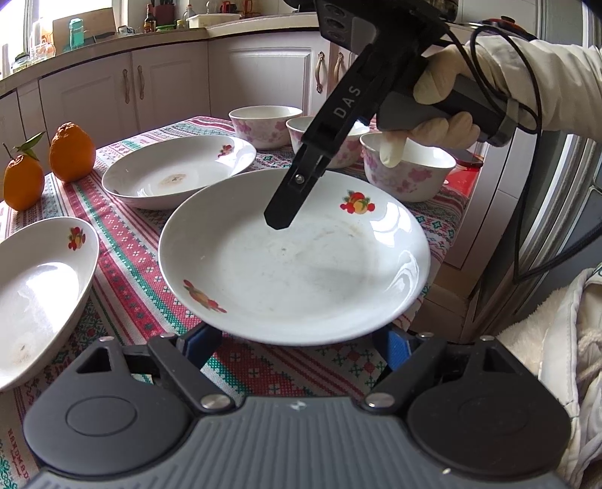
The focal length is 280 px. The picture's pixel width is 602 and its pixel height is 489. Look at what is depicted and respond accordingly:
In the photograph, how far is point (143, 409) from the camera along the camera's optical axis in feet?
0.17

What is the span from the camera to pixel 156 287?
0.587 ft

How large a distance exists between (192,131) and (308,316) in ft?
1.57

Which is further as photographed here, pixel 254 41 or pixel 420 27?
pixel 254 41

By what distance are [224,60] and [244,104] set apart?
0.758ft

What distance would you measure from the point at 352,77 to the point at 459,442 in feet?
0.51

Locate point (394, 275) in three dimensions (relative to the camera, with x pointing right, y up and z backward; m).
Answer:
(0.059, -0.014, -0.165)

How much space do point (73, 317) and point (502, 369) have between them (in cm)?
20.6

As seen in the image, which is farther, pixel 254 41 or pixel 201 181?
pixel 254 41

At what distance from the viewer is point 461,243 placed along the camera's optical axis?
2.645 feet

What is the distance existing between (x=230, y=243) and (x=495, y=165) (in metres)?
0.77

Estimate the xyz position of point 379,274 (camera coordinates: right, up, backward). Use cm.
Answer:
(5.2, -1.4, -17.3)

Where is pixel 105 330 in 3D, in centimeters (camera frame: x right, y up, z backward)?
(-12.6, -5.1, -14.7)

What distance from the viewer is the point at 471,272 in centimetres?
82.9

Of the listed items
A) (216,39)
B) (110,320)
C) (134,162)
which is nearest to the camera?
(110,320)

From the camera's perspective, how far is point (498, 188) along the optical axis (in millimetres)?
636

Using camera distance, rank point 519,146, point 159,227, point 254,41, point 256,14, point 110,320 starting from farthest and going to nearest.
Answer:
point 256,14 → point 254,41 → point 519,146 → point 159,227 → point 110,320

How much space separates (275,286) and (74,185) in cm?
36.7

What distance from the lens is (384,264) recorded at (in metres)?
0.18

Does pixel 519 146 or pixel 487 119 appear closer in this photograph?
pixel 487 119

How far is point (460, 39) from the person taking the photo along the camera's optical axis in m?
0.44

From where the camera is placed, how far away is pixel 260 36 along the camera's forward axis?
79.4 cm

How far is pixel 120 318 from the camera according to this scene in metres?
0.16
